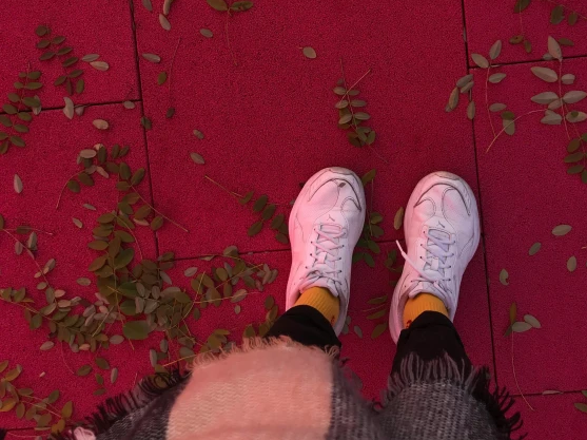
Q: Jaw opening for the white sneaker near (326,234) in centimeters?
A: 10 centimetres.
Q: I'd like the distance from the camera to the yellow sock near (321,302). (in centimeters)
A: 121 centimetres.
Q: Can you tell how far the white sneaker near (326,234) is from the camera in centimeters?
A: 125 centimetres.
